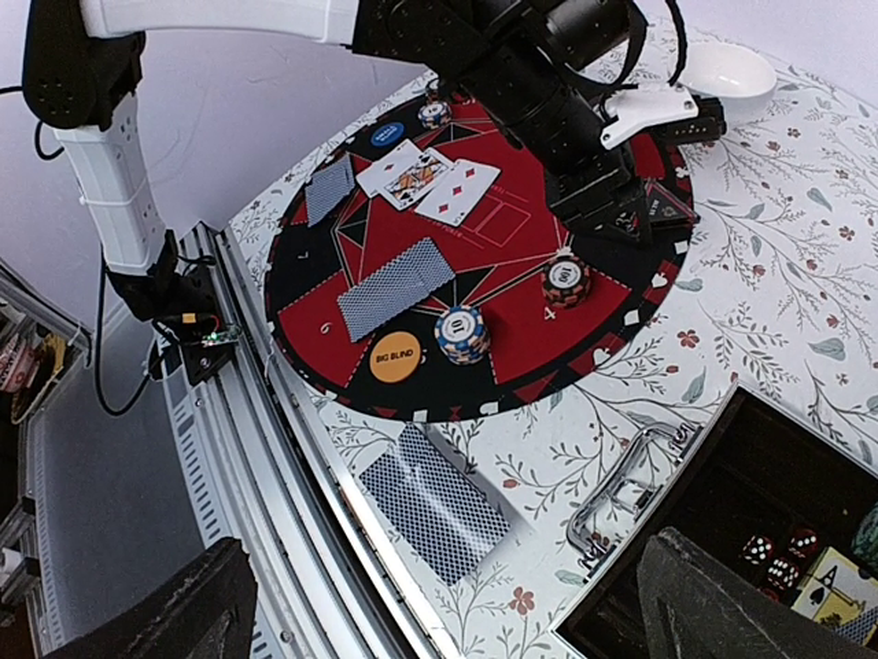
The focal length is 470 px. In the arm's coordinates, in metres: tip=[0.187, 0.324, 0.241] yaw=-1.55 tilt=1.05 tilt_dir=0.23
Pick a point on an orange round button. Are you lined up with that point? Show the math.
Orange round button: pixel (394, 360)
Going straight down, the gripper lands at: (566, 577)
Gap right in the picture ~ -0.126 m
Gap up in the picture ~ 0.189 m
Picture right, in the arm's axes = (cos(yaw), sin(yaw)) = (cos(-1.55), sin(-1.55)) = (0.021, -1.000)
Picture up, in the arm's axes = (-sin(yaw), cos(yaw)) = (1.000, 0.021)
Move = gap right * picture right + gap up * picture up = -0.126 * (0.021, -1.000) + 0.189 * (1.000, 0.021) = (0.186, 0.130) m
New position = tip + move = (0.187, 0.324) + (0.186, 0.130) = (0.373, 0.454) m
Distance to move = sqrt(0.186**2 + 0.130**2) = 0.227 m
Lined up (within 0.02 m)? 0.227 >= 0.02, so no
